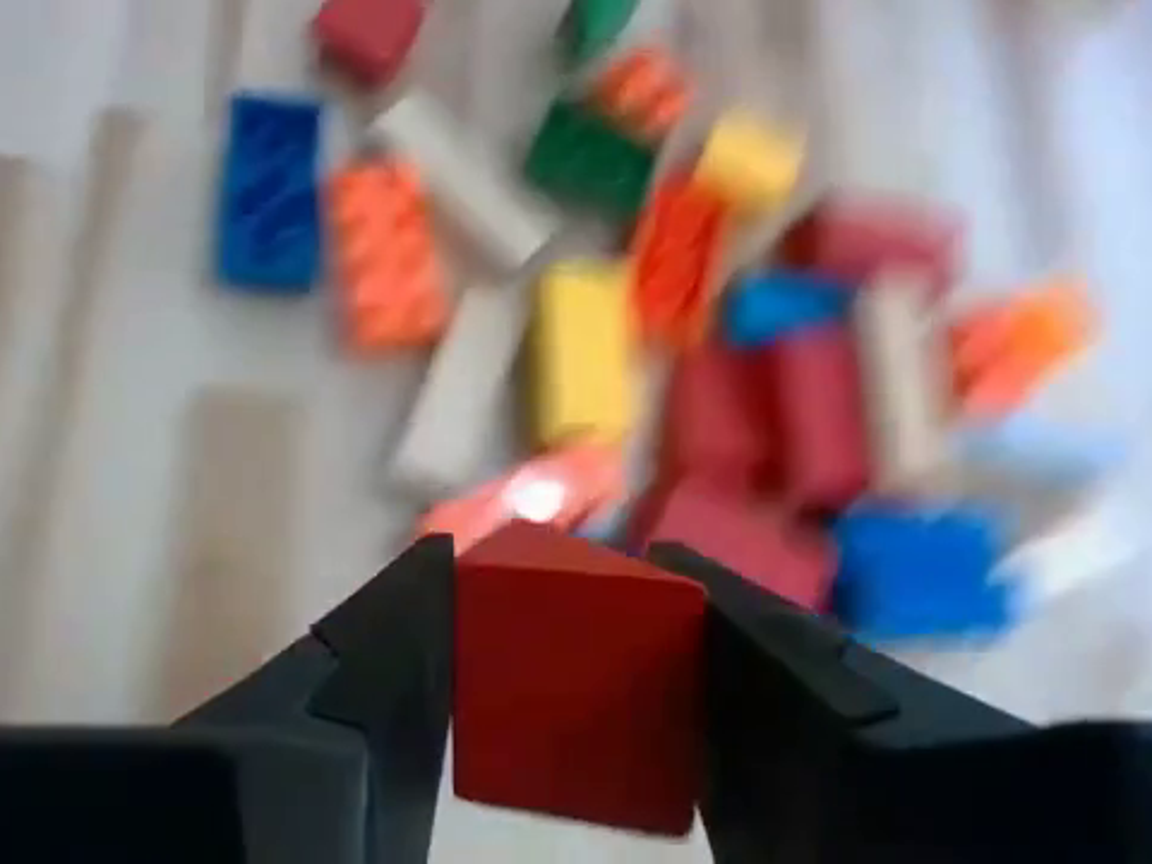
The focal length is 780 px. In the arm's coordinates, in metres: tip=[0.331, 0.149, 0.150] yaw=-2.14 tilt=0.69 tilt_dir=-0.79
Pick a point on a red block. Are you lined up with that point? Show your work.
Red block: at (574, 673)
Where the gripper would land if it went straight down: (560, 570)
Offset right in the picture ~ -0.003 m
Offset up in the picture ~ -0.014 m
Picture right, in the arm's axes = (cos(yaw), sin(yaw)) = (cos(-2.14), sin(-2.14)) = (-0.539, -0.842)
Picture up, in the arm's axes = (-sin(yaw), cos(yaw)) = (0.842, -0.539)
Move = offset right * picture right + offset up * picture up = -0.003 * (-0.539, -0.842) + (-0.014) * (0.842, -0.539) = (-0.010, 0.010) m
Target = tip + move = (0.331, 0.149) + (-0.010, 0.010) = (0.321, 0.159) m
Length of the move = sqrt((-0.010)**2 + 0.010**2) = 0.014 m
Lined up (within 0.02 m)? 0.014 < 0.02, so yes
